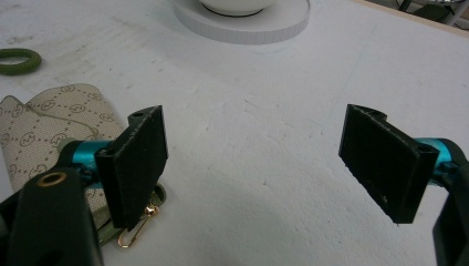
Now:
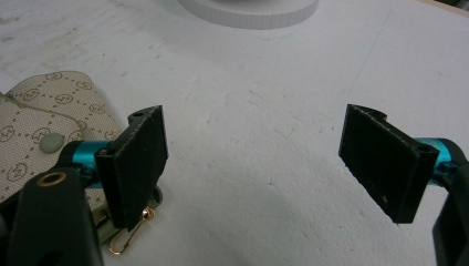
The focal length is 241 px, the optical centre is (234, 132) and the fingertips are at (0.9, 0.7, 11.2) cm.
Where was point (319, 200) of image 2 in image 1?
[309, 198]
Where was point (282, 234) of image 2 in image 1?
[275, 228]
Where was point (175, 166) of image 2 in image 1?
[177, 169]
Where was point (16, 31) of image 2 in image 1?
[30, 49]
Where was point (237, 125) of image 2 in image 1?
[233, 132]
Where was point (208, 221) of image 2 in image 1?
[208, 217]
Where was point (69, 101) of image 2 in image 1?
[81, 110]
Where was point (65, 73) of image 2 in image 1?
[78, 86]
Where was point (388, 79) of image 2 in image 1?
[373, 88]
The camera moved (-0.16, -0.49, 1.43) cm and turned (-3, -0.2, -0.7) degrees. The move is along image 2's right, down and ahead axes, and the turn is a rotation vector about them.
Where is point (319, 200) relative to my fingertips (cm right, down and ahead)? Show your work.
Same point in image 1: (309, 198)
Lens distortion: small
With the camera's turn undone = (309, 198) rotated by (3, 0.2, 0.7) degrees = (308, 186)
Shift in y = 186 - 200 = -14 px
Pixels from centre = 186 - 132 = 54 px
Depth = (focal length * move down - pixels from centre * move ahead) / shift = (241 * (-0.49) - 54 * 1.43) / (-14) = (-118.09 - 77.22) / (-14) = -195.31 / (-14) = 14.0 cm
Right of the camera = (x - centre x) * depth / focal length = (319 - 234) * 14.0 / 241 = 4.9 cm
Down from the camera = (y - centre y) * depth / focal length = (200 - 132) * 14.0 / 241 = 4.0 cm
From the fingertips = (right, down, depth) - fingertips = (4.9, 4.0, 14.0) - (0.9, 0.7, 11.2) = (4.0, 3.3, 2.8) cm
Between the fingers? no
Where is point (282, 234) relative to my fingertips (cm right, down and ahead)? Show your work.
Same point in image 1: (275, 228)
Lens distortion: small
With the camera's turn undone = (275, 228) rotated by (3, 0.2, 0.7) degrees = (274, 214)
Shift in y = 214 - 234 = -20 px
Pixels from centre = 214 - 132 = 82 px
Depth = (focal length * move down - pixels from centre * move ahead) / shift = (241 * (-0.49) - 82 * 1.43) / (-20) = (-118.09 - 117.26) / (-20) = -235.35 / (-20) = 11.8 cm
Right of the camera = (x - centre x) * depth / focal length = (282 - 234) * 11.8 / 241 = 2.4 cm
Down from the camera = (y - centre y) * depth / focal length = (234 - 132) * 11.8 / 241 = 5.0 cm
From the fingertips = (right, down, depth) - fingertips = (2.4, 5.0, 11.8) - (0.9, 0.7, 11.2) = (1.5, 4.3, 0.6) cm
Between the fingers? no
